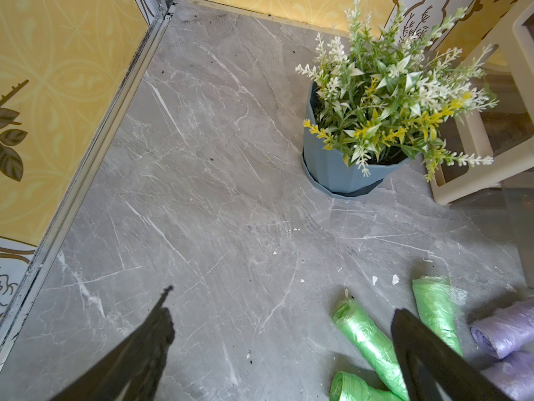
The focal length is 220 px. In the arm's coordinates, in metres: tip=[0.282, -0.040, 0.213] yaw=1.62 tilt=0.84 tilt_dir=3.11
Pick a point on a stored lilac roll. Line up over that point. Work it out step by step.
Stored lilac roll: pixel (518, 323)
Spot straight below the gripper: (265, 298)
Offset right in the image ~ 0.302 m
Offset up in the image ~ -0.028 m
Image right, in the arm's axes = (cos(yaw), sin(yaw)) = (cos(1.62), sin(1.62)) = (-0.049, 0.999)
Image up, in the arm's axes = (-sin(yaw), cos(yaw)) = (-0.999, -0.049)
Move = offset right * image right + offset up * image up = 0.302 * (-0.049, 0.999) + (-0.028) * (-0.999, -0.049) = (0.013, 0.303) m
Goal = tip + move = (0.282, -0.040) + (0.013, 0.303) = (0.295, 0.263) m
Distance to move = sqrt(0.013**2 + 0.303**2) = 0.303 m
Lined up before moving (within 0.02 m)? 0.303 >= 0.02, so no
